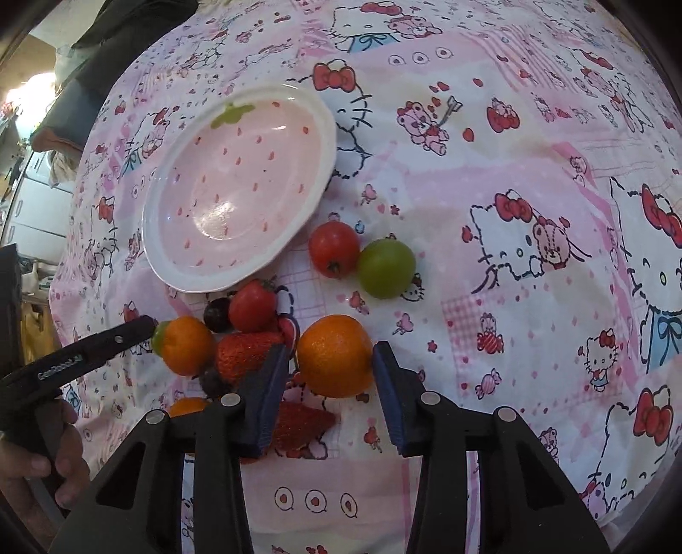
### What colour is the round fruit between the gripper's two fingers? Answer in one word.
Orange

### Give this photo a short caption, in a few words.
Gripper reaching for fruit beside a plate

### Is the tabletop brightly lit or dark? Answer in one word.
Bright

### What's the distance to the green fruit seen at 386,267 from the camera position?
131 millimetres

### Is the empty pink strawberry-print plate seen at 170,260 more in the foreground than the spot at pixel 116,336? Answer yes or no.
No

